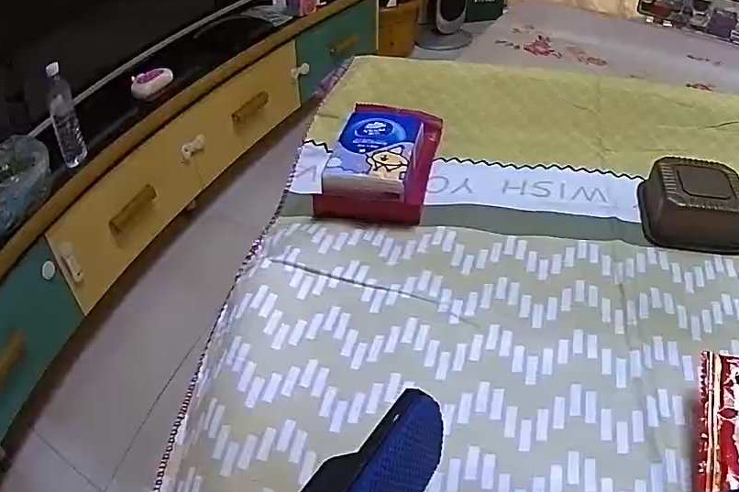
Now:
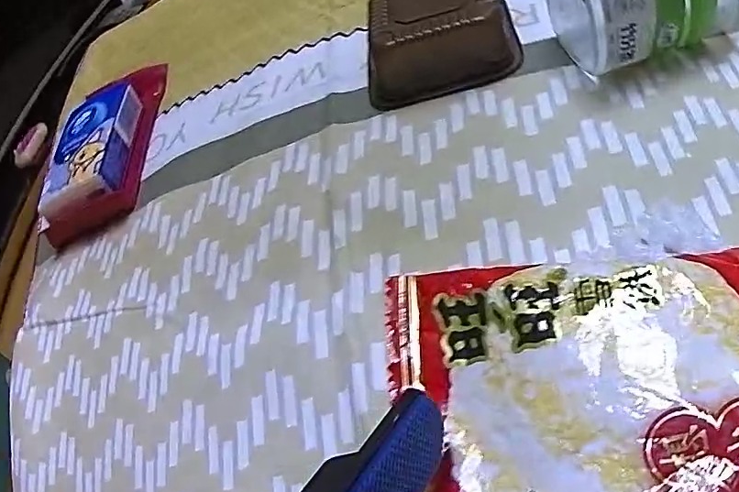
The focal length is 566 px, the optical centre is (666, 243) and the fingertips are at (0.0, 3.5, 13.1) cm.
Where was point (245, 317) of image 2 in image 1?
[550, 343]
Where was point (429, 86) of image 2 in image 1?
[690, 241]
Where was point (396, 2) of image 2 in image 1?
[681, 175]
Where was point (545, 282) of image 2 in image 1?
out of view
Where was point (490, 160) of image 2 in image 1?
[733, 305]
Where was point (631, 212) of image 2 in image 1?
out of view
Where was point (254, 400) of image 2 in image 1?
[557, 399]
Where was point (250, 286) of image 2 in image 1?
[555, 325]
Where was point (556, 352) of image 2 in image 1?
out of view
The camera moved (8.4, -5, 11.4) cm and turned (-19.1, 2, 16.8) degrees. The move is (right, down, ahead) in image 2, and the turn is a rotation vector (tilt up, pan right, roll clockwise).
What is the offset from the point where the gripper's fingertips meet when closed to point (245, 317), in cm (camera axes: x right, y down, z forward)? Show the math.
In image 1: (550, 343)
Lens distortion: too large to triangulate
Estimated depth ≈ 15.5 cm
Right of the camera ≈ -14.6 cm
Down from the camera ≈ 2.6 cm
From the fingertips = (right, down, depth) - fingertips = (-14.6, 2.6, 15.5) - (0.0, 3.5, 13.1) = (-14.6, -0.9, 2.4) cm
Between the fingers? no
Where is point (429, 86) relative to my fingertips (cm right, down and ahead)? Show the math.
In image 1: (690, 241)
Lens distortion: too large to triangulate
Estimated depth ≈ 21.1 cm
Right of the camera ≈ -9.7 cm
Down from the camera ≈ -6.4 cm
From the fingertips = (right, down, depth) - fingertips = (-9.7, -6.4, 21.1) - (0.0, 3.5, 13.1) = (-9.7, -9.9, 8.0) cm
Between the fingers? no
